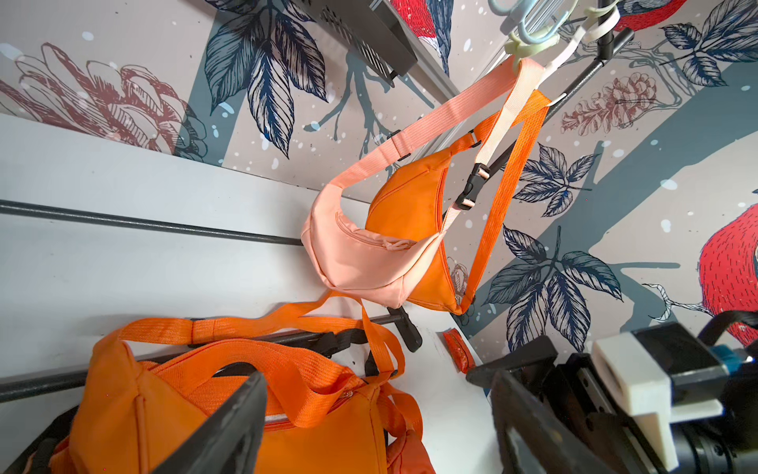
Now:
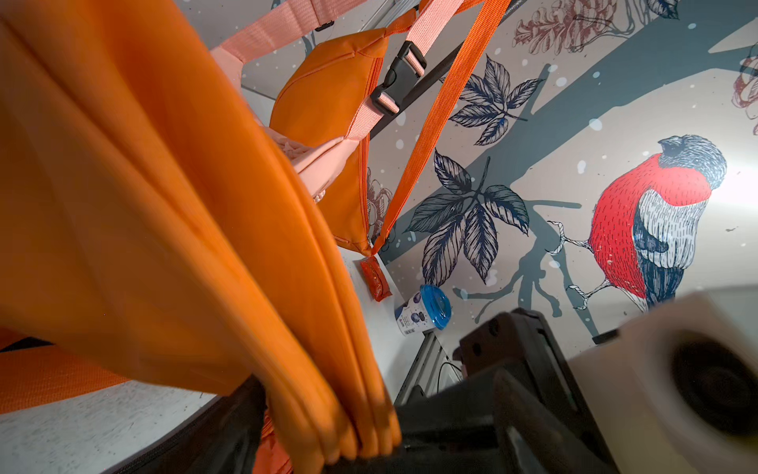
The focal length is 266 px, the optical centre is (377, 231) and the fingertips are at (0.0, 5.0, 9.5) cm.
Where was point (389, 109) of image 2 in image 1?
[468, 205]
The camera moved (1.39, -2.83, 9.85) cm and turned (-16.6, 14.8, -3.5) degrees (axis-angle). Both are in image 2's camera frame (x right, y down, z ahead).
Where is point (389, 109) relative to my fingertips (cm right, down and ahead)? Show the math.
Match in image 1: (468, 205)
Lens distortion: small, but non-square pixels can throw off triangulation
Depth ≈ 28.8 cm
Right of the camera ≈ 1.4 cm
Down from the camera ≈ -12.4 cm
Offset = (right, down, depth) - fingertips = (1.4, -12.4, 28.8) - (0.0, 5.0, 9.5) = (1.4, -17.4, 19.3) cm
Between the fingers? no
